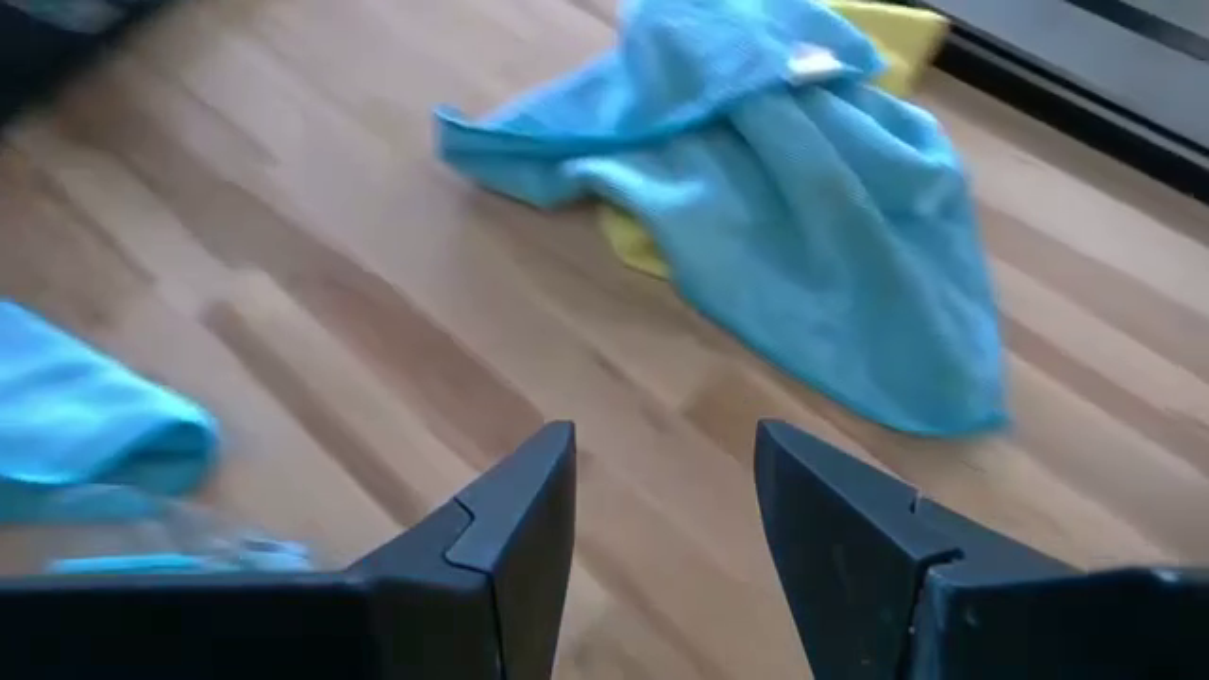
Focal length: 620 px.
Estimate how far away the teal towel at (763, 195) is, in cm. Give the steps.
True size: about 17.7 cm
Opposite edges: (697, 305), (862, 34)
Size in pixels = sqrt((862 - 697)^2 + (305 - 34)^2) = 317 px
Depth = focal length * true size / size in pixels = 620 * 17.7 / 317 = 34.6 cm
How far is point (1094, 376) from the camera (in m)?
0.308
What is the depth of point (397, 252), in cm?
35.9
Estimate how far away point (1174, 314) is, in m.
0.316
